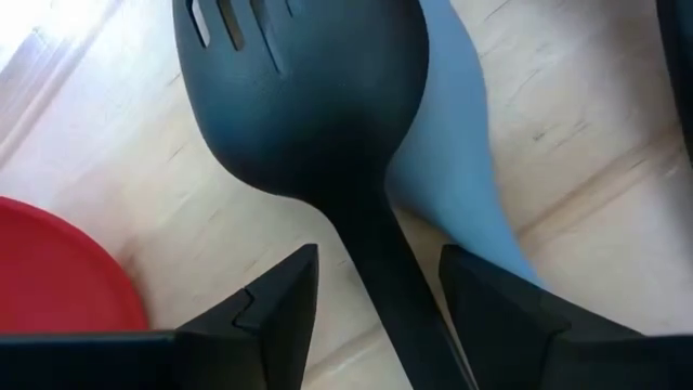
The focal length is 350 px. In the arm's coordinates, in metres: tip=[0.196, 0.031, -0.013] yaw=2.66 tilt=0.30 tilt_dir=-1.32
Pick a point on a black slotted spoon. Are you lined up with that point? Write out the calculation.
Black slotted spoon: at (309, 80)
Where the gripper would land: (382, 259)
Error right in the image ≈ -0.017 m
Error up in the image ≈ 0.051 m
Image right, in the arm's axes = (cos(yaw), sin(yaw)) = (cos(2.66), sin(2.66)) = (-0.886, 0.463)
Image up, in the arm's axes = (-sin(yaw), cos(yaw)) = (-0.463, -0.886)
Move = error right × image right + error up × image up = -0.017 × (-0.886, 0.463) + 0.051 × (-0.463, -0.886) = (-0.009, -0.053) m
New position = tip + move = (0.196, 0.031) + (-0.009, -0.053) = (0.187, -0.022) m
Length of the move = √((-0.009)² + (-0.053)²) = 0.054 m
Lined up (within 0.02 m)? 0.054 ≥ 0.02, so no
